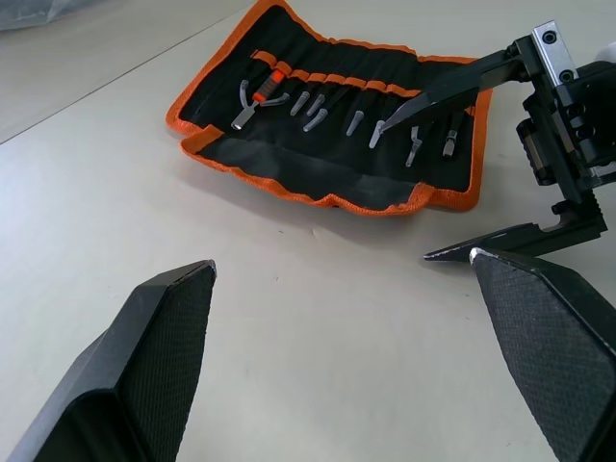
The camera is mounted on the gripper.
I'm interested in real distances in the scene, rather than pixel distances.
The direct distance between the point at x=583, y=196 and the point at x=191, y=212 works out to 19 cm.
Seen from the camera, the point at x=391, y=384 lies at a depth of 15 cm.
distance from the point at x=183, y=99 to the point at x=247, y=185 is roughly 9 cm
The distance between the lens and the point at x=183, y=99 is 26 cm.
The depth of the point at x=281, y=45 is 30 cm.
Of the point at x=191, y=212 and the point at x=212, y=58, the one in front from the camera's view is the point at x=191, y=212.
